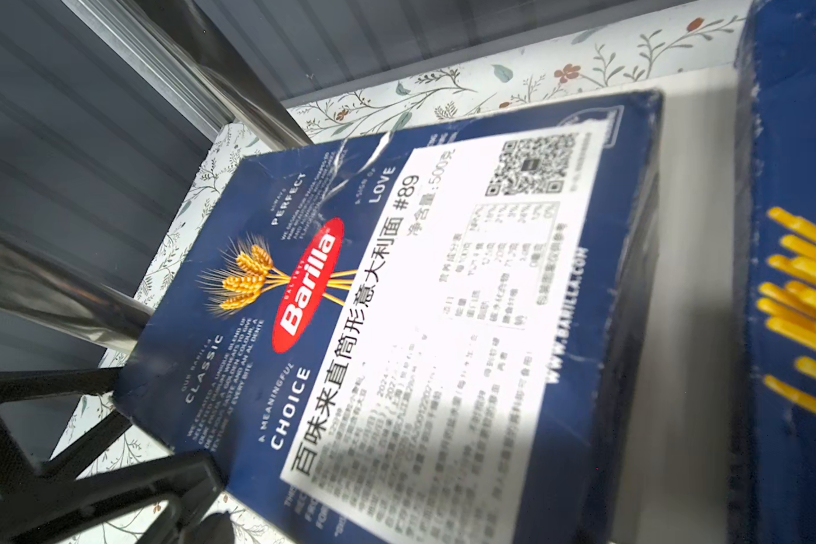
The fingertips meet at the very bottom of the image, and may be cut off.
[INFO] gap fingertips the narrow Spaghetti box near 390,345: 46 millimetres.
